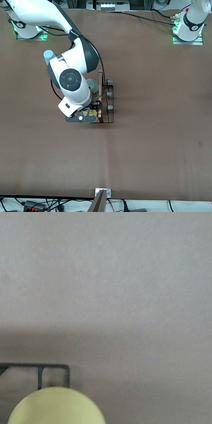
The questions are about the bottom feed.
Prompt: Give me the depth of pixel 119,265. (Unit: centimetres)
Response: The depth is 30.6 cm.

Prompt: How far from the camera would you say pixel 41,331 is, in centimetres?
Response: Pixel 41,331 sits about 30.4 cm away.

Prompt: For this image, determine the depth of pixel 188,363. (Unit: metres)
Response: Pixel 188,363 sits about 0.315 m away.

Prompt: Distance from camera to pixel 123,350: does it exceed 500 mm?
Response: No.

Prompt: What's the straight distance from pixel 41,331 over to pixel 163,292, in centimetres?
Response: They're about 11.4 cm apart.

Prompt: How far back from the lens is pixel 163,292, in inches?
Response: I'd say 12.2 in.

